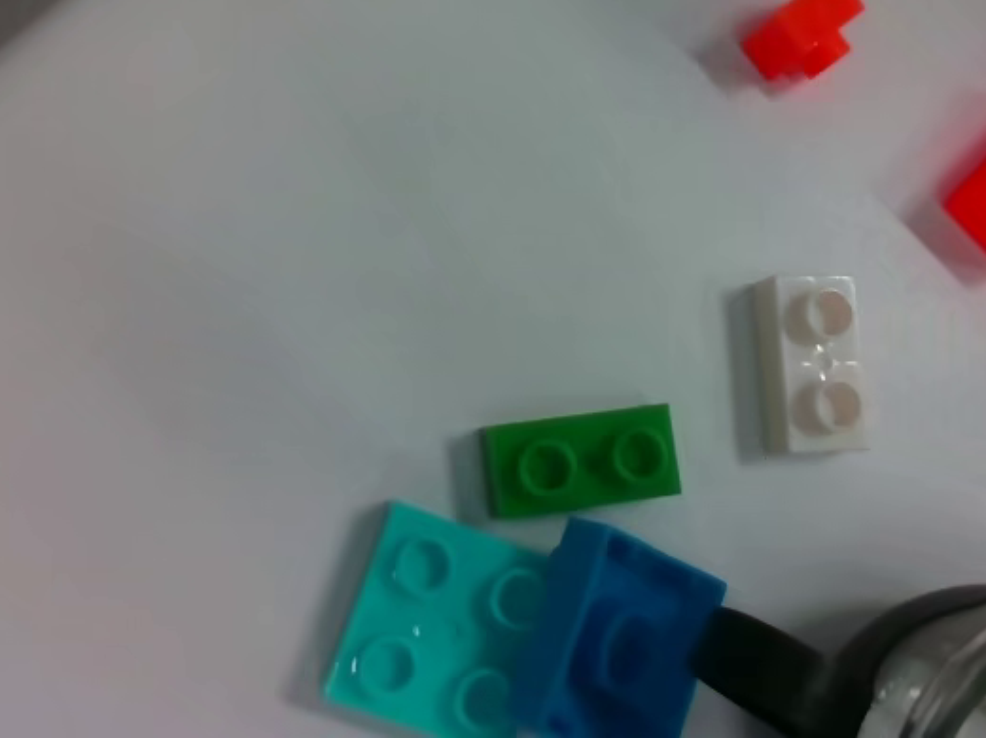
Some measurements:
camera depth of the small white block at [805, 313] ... 20.2 cm
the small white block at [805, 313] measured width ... 1.7 cm
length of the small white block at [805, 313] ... 3.1 cm
